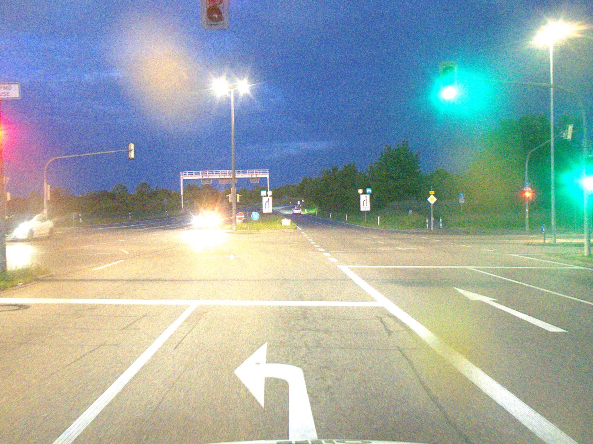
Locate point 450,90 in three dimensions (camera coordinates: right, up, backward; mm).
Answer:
(5401, 4386, -20975)

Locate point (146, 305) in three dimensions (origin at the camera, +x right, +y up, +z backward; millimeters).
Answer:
(-2550, -1362, -10182)

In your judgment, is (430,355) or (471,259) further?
(471,259)

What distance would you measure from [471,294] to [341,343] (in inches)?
212

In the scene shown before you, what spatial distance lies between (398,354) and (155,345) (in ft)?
9.31

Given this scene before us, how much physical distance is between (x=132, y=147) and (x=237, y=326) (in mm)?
41991

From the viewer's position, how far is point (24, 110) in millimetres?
13410

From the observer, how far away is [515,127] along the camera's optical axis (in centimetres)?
6165

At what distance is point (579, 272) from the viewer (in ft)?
54.2

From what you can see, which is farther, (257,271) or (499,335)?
(257,271)

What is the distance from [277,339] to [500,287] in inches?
288

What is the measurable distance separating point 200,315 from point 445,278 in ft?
25.3

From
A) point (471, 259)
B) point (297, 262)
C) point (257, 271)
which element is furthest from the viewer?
point (471, 259)

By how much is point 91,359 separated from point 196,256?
15.8m

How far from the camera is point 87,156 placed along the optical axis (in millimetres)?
46941

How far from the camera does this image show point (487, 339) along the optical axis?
7.56m

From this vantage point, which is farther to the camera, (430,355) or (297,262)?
(297,262)

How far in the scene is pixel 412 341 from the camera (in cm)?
744

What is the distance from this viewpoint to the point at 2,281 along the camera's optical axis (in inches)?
486

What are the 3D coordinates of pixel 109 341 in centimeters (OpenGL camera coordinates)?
(-227, -139, -727)

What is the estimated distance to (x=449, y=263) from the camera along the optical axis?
63.5ft

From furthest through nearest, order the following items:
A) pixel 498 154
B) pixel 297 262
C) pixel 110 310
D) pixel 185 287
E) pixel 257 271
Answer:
1. pixel 498 154
2. pixel 297 262
3. pixel 257 271
4. pixel 185 287
5. pixel 110 310

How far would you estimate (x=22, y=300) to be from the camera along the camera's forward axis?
10.7 meters
